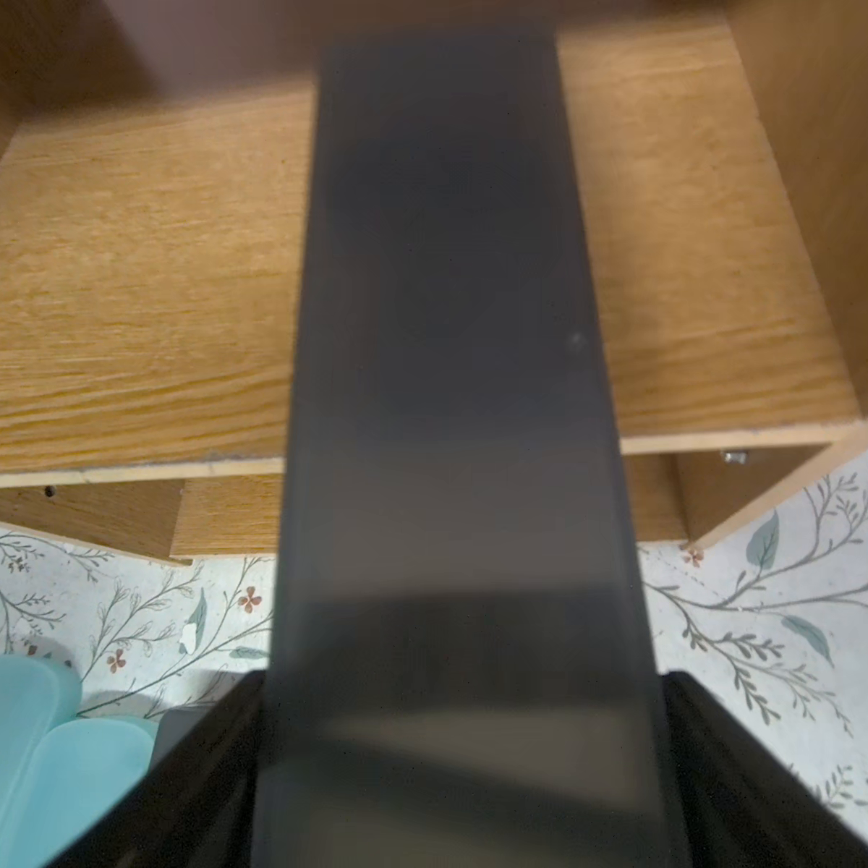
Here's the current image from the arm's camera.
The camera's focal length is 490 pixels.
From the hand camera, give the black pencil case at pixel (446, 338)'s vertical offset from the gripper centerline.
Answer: Up 0.055 m.
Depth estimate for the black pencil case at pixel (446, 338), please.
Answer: 0.112 m.
